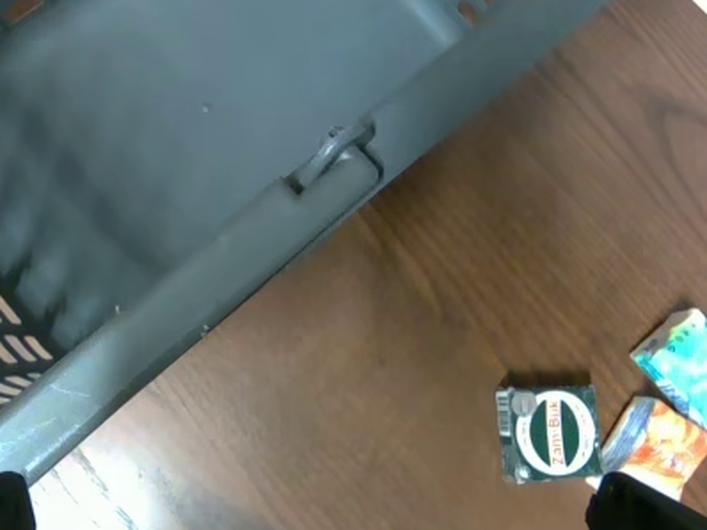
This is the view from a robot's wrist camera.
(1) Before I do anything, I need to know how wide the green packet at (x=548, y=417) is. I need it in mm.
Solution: 66
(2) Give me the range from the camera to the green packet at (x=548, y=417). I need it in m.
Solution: 0.385
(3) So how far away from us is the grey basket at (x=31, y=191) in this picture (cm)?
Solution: 39.1
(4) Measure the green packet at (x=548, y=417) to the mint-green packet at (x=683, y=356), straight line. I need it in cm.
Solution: 10.5
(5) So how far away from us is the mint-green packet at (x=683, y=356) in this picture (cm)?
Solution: 39.2
